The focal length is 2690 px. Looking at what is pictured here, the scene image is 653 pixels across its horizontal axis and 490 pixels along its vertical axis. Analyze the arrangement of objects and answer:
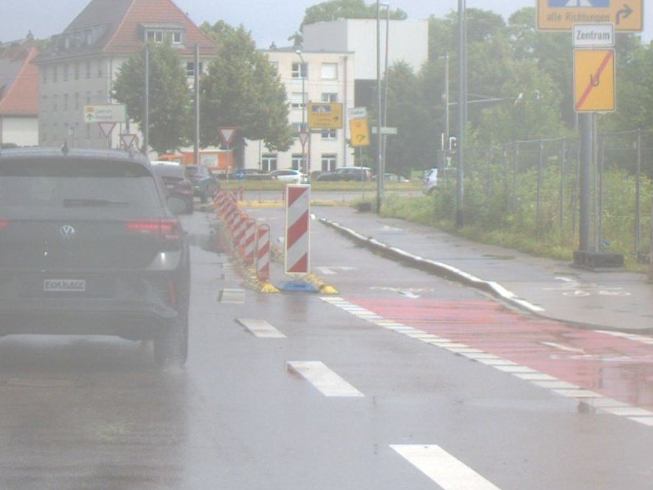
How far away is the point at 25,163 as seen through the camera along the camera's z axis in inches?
708

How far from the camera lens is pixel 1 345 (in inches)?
711

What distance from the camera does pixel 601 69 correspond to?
38.8 m

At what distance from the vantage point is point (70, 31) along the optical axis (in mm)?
17925

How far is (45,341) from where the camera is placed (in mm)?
18031

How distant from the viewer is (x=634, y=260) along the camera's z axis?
39496 mm

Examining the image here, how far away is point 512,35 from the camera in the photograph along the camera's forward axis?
40.3 metres

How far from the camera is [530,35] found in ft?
132

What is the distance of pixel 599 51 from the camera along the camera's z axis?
38796 millimetres
